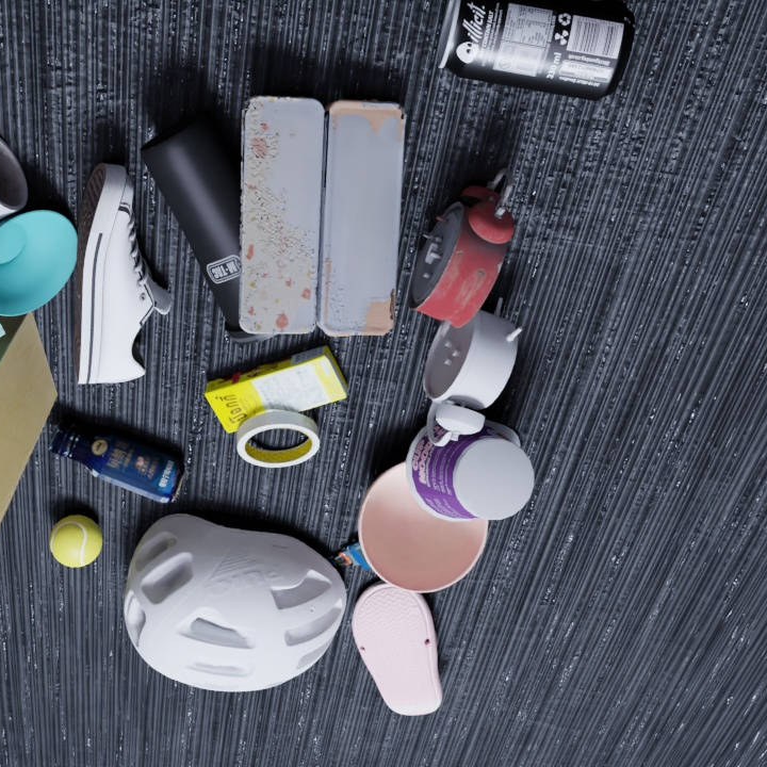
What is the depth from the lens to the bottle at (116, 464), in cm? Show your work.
Edges: (53, 435), (181, 484)
Real size across the view ≈ 16.2 cm
Apparent size = √((181 - 53)² + (484 - 435)²) = 137 px
Focal length ≈ 980 px
Depth = focal length · real size / apparent size = 980 · 16.2 / 137 = 115.9 cm
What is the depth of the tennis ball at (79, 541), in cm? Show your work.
Edges: (49, 541), (103, 541)
Real size across the view ≈ 6.9 cm
Apparent size = 103 - 49 = 54 px
Depth = focal length · real size / apparent size = 980 · 6.9 / 54 = 125.2 cm
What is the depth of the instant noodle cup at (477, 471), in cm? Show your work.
Edges: (407, 469), (534, 469)
Real size across the view ≈ 13.4 cm
Apparent size = 534 - 407 = 127 px
Depth = focal length · real size / apparent size = 980 · 13.4 / 127 = 103.4 cm
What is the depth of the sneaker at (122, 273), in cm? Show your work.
Edges: (119, 165), (122, 383)
Real size across the view ≈ 22.3 cm
Apparent size = √((122 - 119)² + (383 - 165)²) = 218 px
Depth = focal length · real size / apparent size = 980 · 22.3 / 218 = 100.2 cm
